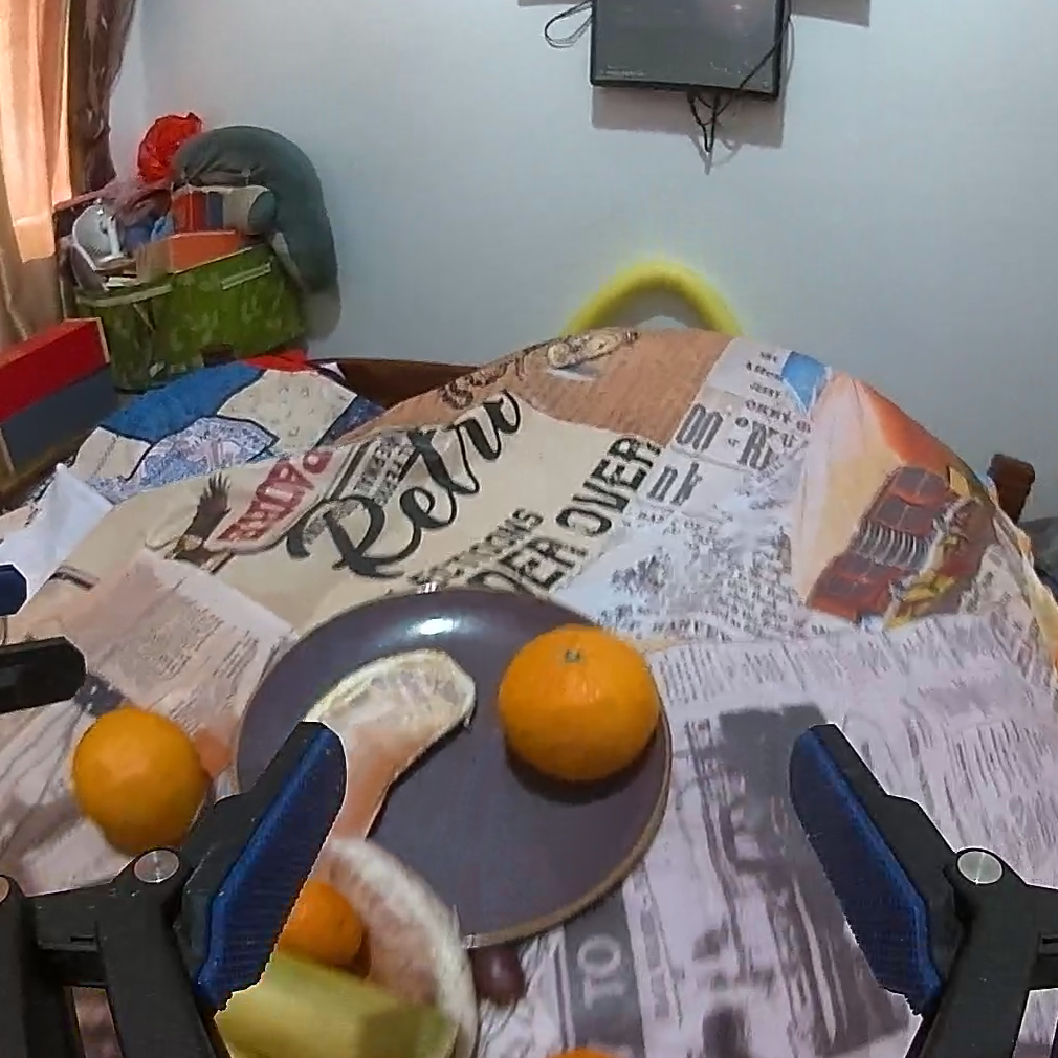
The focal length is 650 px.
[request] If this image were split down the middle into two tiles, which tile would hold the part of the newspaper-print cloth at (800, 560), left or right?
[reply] right
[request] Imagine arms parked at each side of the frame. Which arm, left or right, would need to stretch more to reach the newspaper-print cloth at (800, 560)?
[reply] left
